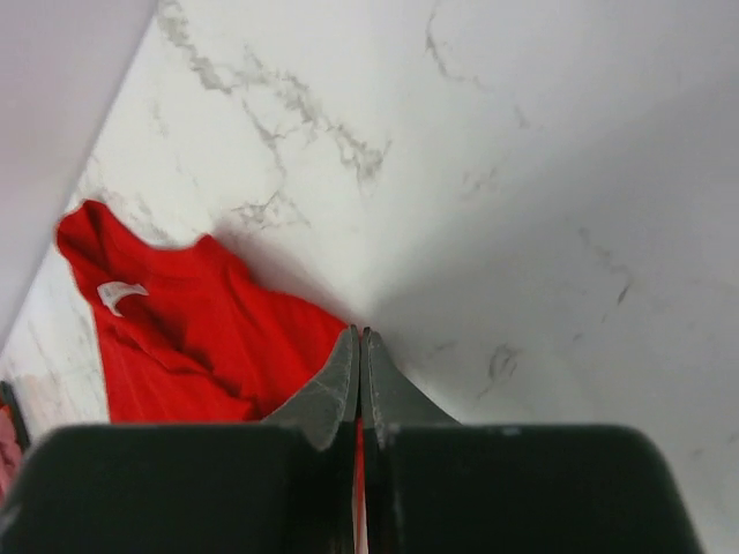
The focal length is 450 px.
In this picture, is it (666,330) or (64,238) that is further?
(64,238)

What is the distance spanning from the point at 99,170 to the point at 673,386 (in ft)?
1.039

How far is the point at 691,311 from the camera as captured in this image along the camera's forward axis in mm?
95

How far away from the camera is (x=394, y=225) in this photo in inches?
5.60

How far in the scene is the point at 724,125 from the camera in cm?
8.6

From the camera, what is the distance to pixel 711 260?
0.298 ft

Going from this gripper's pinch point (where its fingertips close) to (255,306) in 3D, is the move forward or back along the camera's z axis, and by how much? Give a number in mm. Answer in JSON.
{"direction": "forward", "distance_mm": 37}

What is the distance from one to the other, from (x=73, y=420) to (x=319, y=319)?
1.321 feet

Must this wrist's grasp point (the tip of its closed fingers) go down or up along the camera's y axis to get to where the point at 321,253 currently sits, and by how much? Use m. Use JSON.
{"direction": "up", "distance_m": 0.030}

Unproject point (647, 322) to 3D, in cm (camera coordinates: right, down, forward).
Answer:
(6.3, 1.0, 10.1)

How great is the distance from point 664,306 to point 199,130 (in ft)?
0.628

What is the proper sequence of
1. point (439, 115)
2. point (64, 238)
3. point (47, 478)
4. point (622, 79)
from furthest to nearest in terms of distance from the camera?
point (64, 238), point (439, 115), point (622, 79), point (47, 478)

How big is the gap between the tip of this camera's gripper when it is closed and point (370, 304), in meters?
0.014

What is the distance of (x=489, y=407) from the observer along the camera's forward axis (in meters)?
0.131

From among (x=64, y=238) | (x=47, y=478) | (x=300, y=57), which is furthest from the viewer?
(x=64, y=238)

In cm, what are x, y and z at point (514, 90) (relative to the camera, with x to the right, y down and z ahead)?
(3.6, -4.6, 11.1)

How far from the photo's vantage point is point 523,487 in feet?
0.102

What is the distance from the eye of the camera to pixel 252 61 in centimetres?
17.2

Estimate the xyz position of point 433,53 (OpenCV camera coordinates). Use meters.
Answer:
(0.018, -0.062, 0.123)

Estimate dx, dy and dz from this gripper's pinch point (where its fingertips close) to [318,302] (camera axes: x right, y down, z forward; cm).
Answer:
(-1.7, -1.1, 2.3)

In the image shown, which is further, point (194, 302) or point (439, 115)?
point (194, 302)

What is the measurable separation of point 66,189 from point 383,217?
0.288 meters

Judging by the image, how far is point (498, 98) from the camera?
114 millimetres

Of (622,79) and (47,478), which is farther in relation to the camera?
(622,79)

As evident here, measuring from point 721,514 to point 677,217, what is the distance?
2.59 inches

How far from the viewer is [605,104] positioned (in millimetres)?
99

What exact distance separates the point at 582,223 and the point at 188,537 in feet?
0.339
